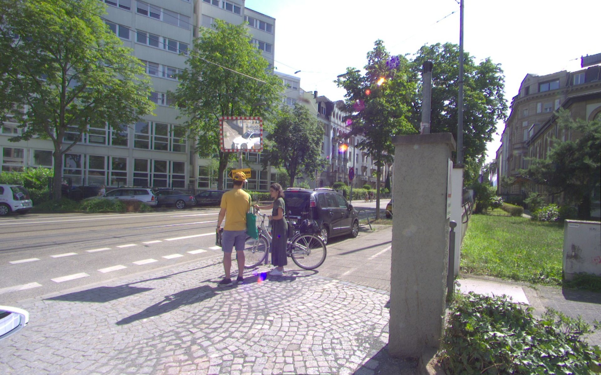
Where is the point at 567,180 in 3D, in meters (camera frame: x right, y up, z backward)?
(13.26, 0.61, -15.30)

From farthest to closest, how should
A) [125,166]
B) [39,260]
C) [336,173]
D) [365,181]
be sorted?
[365,181] → [336,173] → [125,166] → [39,260]

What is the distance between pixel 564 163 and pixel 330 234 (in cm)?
1424

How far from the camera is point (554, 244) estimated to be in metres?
8.43

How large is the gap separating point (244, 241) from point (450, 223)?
132 inches

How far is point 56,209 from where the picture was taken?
56.5 feet

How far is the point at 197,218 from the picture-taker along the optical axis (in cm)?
1529

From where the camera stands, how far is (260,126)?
665 cm

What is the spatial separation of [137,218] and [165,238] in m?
6.26

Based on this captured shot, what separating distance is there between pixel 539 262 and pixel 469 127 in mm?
23255

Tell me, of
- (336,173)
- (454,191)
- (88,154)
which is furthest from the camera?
(336,173)

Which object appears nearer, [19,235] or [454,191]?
[454,191]

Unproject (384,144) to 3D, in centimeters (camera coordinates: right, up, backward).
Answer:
(454, 257, -1668)

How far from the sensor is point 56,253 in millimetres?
6935

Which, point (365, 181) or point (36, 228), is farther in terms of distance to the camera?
point (365, 181)

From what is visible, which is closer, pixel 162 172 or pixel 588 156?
pixel 588 156

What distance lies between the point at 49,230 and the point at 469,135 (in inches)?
1101

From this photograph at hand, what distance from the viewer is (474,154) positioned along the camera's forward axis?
24.9 m

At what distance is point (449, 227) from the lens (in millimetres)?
2616

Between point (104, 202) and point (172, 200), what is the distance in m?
5.26

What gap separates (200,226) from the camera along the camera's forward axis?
40.8 feet

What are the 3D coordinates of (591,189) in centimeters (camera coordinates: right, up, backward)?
(1384, 18, -1463)

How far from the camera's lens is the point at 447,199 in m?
2.63
